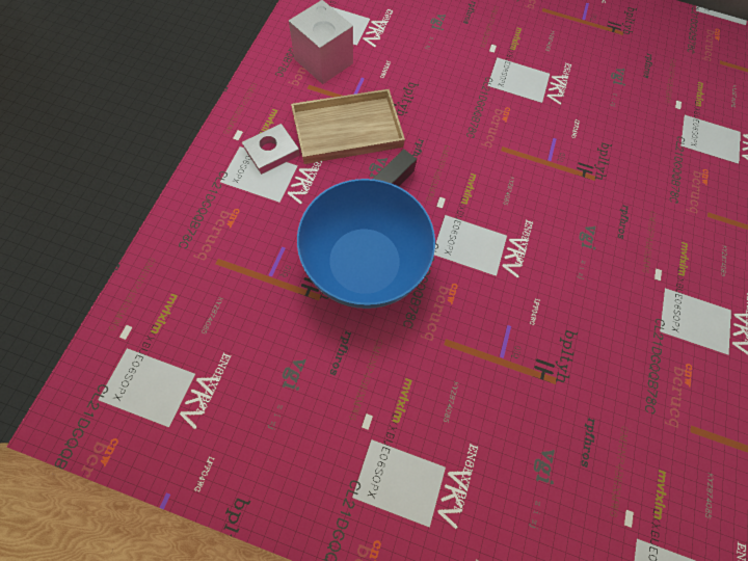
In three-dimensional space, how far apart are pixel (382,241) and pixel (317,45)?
Approx. 30.1 cm
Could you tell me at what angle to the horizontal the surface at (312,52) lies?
Approx. 90°
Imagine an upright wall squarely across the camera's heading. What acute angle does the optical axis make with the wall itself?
Approx. 20°
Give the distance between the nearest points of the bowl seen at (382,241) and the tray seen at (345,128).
Approx. 9.8 cm
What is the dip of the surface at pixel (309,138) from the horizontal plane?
Approx. 0°
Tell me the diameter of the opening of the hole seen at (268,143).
Approx. 2.6 cm
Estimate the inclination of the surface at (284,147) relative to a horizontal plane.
Approx. 0°
